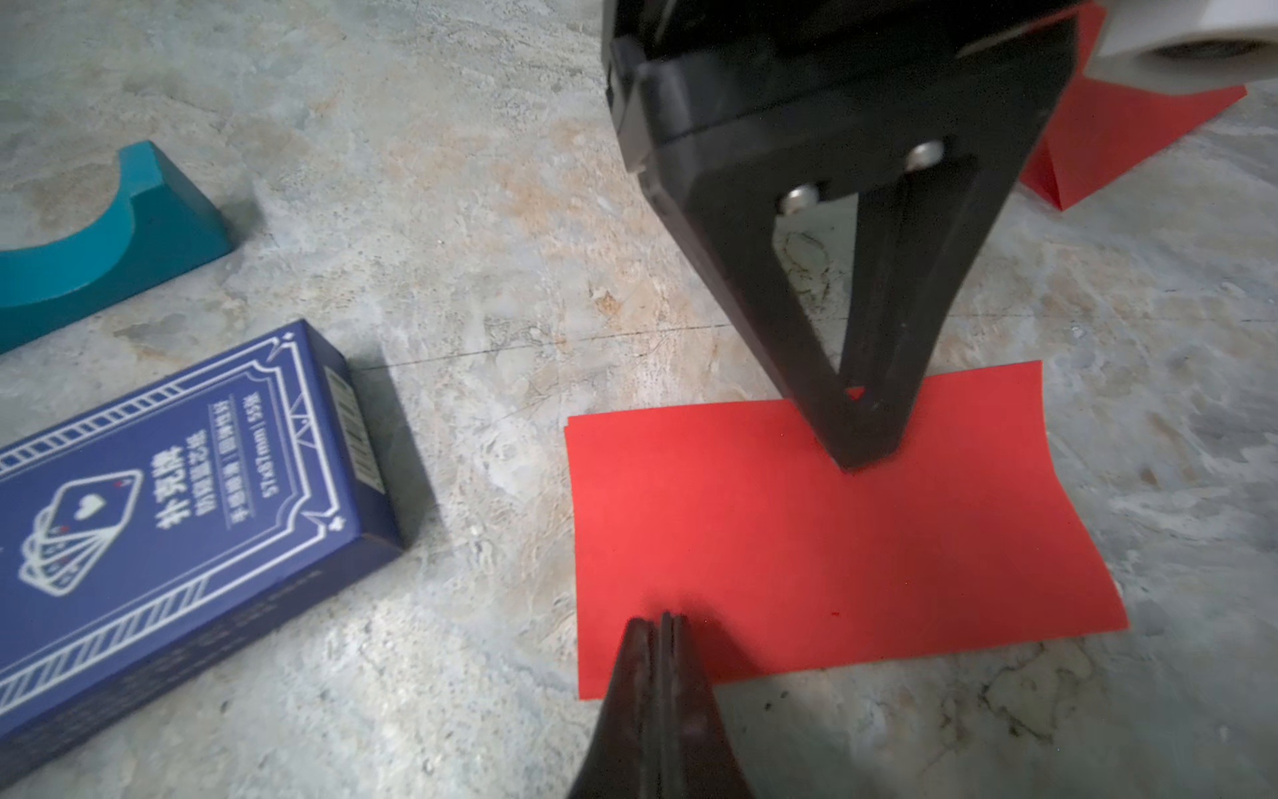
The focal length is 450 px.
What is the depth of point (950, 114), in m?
0.068
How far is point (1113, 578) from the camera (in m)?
0.103
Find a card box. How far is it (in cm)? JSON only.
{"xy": [174, 498], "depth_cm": 9.3}
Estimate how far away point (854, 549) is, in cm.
10.4
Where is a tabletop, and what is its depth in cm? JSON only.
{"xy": [484, 242], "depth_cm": 15.3}
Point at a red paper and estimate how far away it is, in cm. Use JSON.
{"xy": [829, 553], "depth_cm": 10.4}
